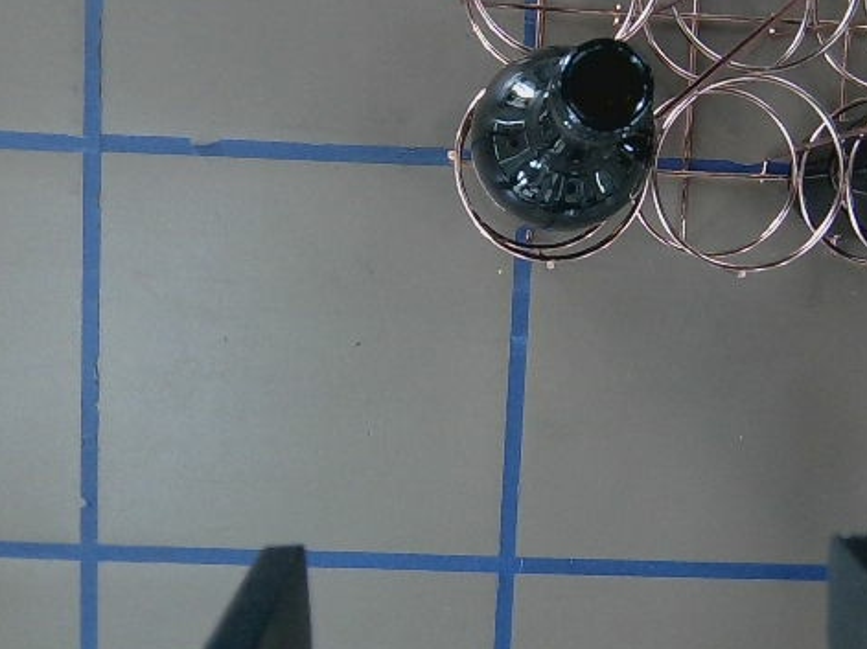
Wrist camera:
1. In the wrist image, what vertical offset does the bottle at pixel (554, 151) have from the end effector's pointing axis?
78 mm up relative to the gripper axis.
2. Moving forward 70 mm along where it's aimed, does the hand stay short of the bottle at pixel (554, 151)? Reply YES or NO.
YES
